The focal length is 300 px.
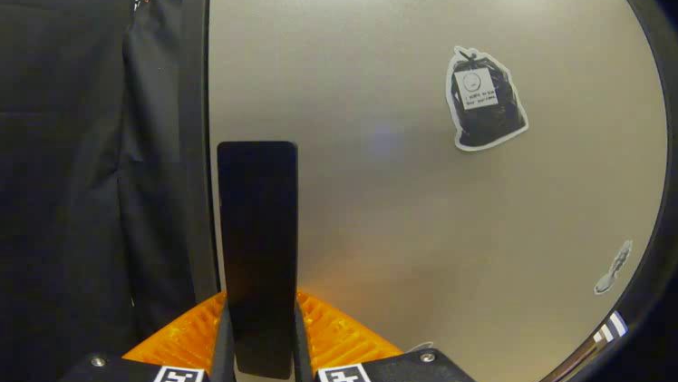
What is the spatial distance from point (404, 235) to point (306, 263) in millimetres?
56

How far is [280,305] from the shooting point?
119mm

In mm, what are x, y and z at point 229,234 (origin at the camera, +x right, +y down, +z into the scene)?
(-43, 21, 110)

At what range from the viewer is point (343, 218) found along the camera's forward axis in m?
0.153

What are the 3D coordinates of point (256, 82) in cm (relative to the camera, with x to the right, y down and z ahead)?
(-4.3, -6.7, 14.3)

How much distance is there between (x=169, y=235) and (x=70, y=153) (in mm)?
417

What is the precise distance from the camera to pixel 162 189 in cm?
75.5

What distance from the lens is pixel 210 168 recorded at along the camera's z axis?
15.3 centimetres

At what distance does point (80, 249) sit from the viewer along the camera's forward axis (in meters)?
0.555

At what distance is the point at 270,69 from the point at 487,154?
5.04 inches

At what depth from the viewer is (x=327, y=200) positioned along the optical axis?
0.152 meters

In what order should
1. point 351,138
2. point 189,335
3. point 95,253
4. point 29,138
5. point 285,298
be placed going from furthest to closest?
point 95,253 > point 29,138 > point 351,138 > point 285,298 > point 189,335

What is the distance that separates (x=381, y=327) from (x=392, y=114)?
14.1cm

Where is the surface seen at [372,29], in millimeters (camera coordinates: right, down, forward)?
(23, -94, 132)

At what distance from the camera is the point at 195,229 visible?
6.16 inches

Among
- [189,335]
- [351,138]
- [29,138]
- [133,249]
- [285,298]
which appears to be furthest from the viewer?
[133,249]

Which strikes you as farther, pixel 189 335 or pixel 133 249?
pixel 133 249

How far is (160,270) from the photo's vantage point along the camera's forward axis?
75.2 cm

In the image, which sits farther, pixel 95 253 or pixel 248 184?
pixel 95 253

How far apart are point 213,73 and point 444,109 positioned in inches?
5.15

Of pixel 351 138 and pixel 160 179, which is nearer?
pixel 351 138

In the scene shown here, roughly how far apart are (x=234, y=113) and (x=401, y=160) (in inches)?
3.72

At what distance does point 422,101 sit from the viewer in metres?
0.138
